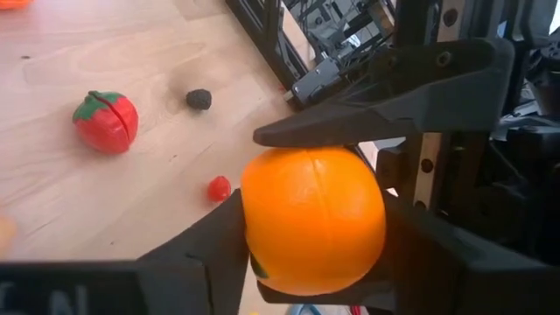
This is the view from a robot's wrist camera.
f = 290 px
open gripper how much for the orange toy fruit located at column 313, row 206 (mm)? It measures about 42 millimetres.
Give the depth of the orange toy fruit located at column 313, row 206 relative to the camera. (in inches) Roughly 3.2 inches from the viewpoint.
